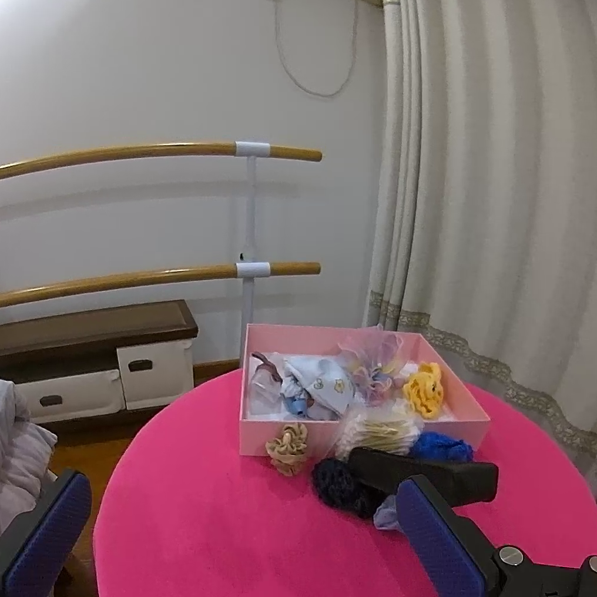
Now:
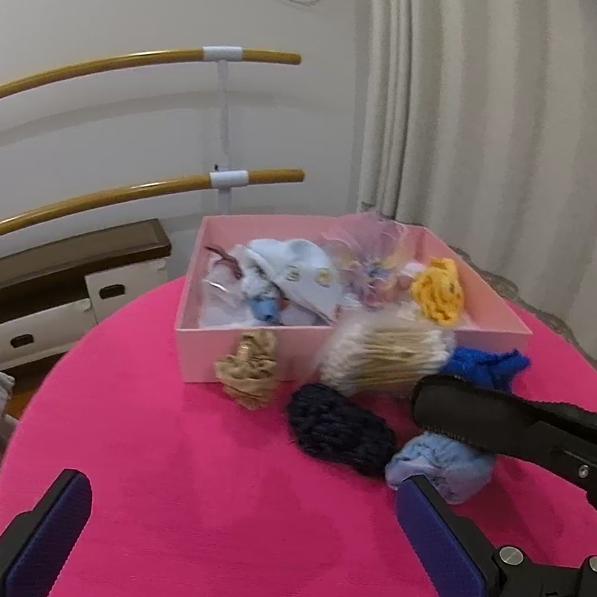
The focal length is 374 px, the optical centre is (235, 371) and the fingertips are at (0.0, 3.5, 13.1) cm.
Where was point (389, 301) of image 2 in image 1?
[386, 398]
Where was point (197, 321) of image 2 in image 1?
[246, 411]
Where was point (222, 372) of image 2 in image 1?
[272, 450]
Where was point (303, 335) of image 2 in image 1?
[324, 426]
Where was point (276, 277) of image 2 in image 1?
[307, 386]
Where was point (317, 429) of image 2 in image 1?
[331, 488]
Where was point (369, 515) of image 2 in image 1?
[365, 549]
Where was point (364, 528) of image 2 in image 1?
[362, 560]
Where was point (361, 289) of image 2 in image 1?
[365, 390]
